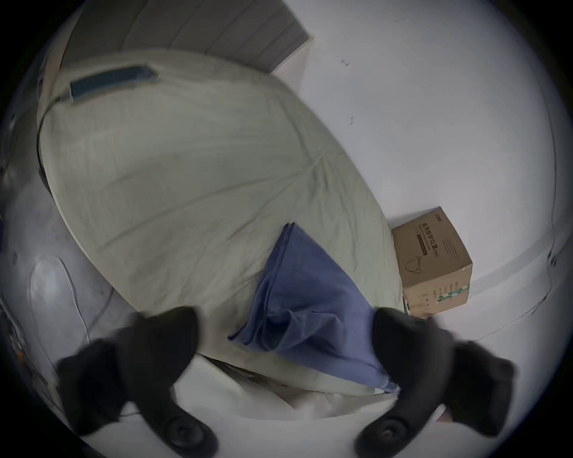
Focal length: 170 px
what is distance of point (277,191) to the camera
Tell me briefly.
26.0 centimetres.
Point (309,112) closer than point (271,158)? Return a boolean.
False
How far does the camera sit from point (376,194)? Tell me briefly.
Approximately 116.2 centimetres.
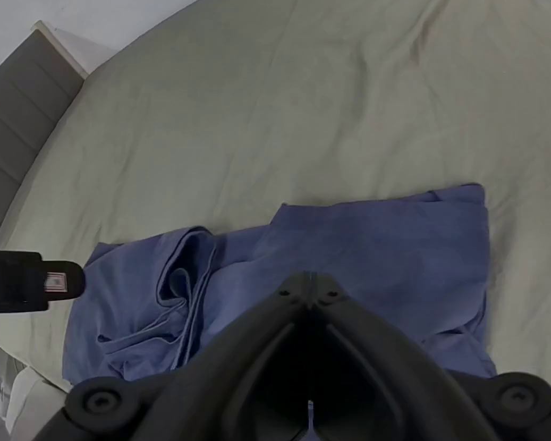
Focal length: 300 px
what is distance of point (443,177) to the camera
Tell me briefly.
21.5 centimetres.
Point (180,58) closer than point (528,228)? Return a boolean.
False
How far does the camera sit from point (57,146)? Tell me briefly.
Approximately 77.2 centimetres.
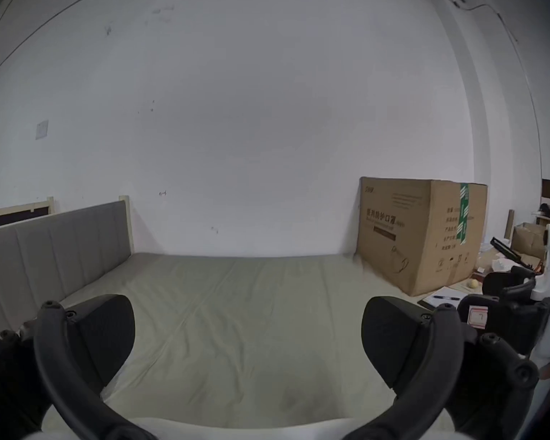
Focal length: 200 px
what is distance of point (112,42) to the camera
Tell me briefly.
80.8 centimetres.
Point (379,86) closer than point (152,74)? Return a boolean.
False
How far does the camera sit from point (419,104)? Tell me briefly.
Approximately 117.0 centimetres.
